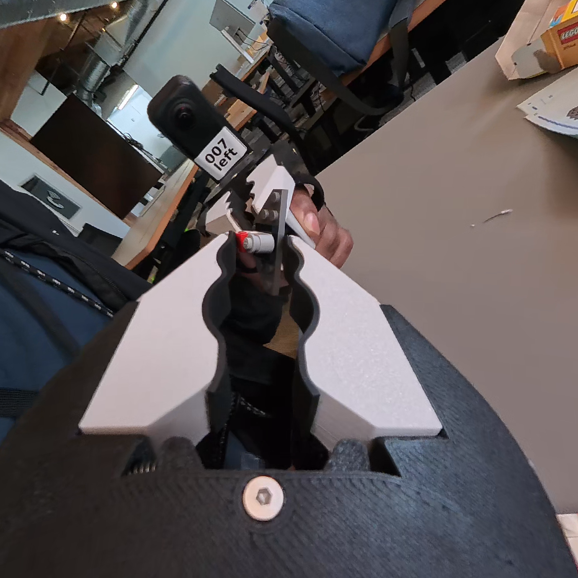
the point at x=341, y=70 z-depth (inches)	33.0
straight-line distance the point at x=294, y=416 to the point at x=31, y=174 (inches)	223.2
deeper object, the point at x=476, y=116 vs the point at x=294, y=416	point at x=476, y=116
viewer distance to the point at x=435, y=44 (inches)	37.5
